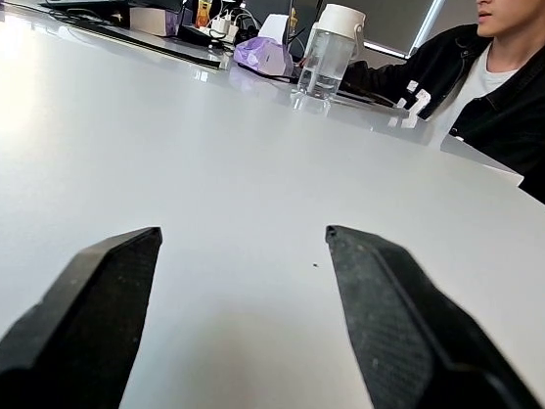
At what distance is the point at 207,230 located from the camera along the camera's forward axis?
6.22 inches

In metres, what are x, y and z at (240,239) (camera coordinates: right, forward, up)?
(-0.018, 0.160, -0.019)

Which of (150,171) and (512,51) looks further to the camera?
(512,51)

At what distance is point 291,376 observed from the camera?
103 mm

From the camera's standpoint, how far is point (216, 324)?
0.11 metres

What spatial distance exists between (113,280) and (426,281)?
0.07 m

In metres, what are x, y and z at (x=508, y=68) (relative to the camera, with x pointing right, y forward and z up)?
(0.615, 0.823, 0.353)

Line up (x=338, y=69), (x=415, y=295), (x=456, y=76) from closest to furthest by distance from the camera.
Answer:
(x=415, y=295)
(x=338, y=69)
(x=456, y=76)

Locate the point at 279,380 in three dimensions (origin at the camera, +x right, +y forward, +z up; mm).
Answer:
(2, 100, -61)

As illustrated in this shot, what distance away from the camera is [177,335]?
102 millimetres

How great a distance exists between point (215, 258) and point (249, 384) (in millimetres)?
59

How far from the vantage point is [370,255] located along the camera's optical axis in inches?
2.89

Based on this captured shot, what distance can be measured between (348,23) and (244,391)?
0.64m

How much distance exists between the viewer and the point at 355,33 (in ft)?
1.93

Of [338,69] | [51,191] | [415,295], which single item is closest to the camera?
[415,295]

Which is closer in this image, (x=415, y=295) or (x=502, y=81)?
(x=415, y=295)

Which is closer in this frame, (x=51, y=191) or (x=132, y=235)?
(x=132, y=235)

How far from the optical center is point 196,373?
0.09 m

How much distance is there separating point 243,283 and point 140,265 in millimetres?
57

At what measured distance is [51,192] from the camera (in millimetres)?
146

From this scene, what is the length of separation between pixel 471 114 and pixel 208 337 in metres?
0.97

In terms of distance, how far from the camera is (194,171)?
0.21 metres

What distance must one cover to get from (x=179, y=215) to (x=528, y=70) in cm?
98.1
